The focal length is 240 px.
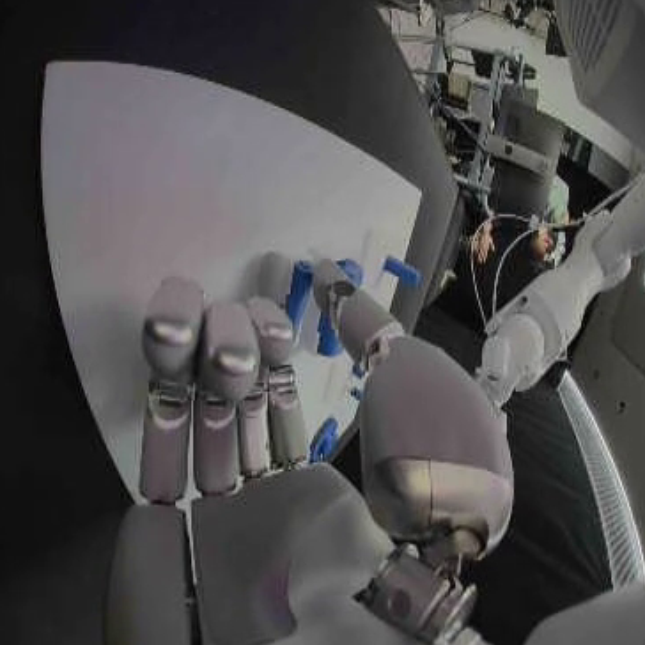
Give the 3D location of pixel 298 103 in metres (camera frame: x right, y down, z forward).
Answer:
(-0.012, -0.097, 0.110)

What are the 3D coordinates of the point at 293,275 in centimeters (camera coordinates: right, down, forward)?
(-1.8, -2.3, 14.6)

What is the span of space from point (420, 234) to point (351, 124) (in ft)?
0.979

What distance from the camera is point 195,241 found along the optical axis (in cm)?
9.7

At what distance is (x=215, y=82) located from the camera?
73 mm

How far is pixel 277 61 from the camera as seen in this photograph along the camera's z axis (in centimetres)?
8.9

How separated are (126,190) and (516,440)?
2035 millimetres

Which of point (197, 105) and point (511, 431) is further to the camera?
point (511, 431)

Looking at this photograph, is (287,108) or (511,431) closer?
(287,108)

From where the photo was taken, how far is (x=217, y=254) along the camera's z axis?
0.109m

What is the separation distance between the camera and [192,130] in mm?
75

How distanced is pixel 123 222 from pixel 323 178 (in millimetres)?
120

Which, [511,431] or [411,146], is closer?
[411,146]

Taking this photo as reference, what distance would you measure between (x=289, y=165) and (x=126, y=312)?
4.05 inches

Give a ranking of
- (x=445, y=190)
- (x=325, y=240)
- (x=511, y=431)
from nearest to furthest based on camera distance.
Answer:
(x=325, y=240), (x=445, y=190), (x=511, y=431)

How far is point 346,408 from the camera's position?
40.9 centimetres

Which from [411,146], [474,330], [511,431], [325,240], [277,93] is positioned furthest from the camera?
[474,330]

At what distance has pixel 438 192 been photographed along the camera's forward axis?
1.366 ft

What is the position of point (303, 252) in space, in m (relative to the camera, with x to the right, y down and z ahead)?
(-0.013, -0.039, 0.161)

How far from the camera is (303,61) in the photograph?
99 millimetres

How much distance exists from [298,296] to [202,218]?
0.070 metres

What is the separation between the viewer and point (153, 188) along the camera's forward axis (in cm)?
7.2

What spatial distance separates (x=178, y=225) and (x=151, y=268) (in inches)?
0.73
